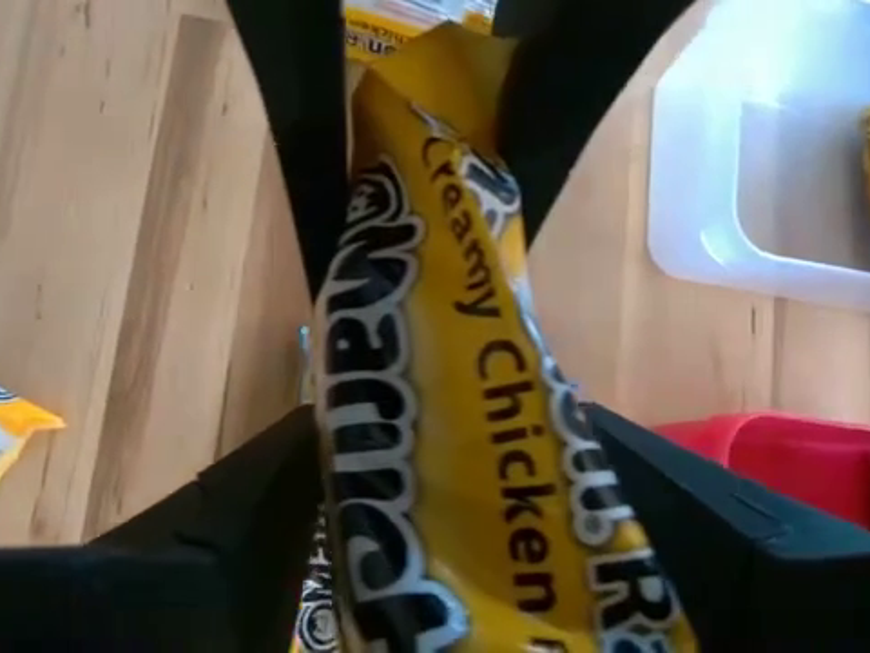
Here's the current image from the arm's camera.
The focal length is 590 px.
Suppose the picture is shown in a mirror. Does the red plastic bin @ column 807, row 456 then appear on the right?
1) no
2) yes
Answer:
1)
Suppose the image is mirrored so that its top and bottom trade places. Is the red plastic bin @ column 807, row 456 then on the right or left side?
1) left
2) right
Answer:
2)
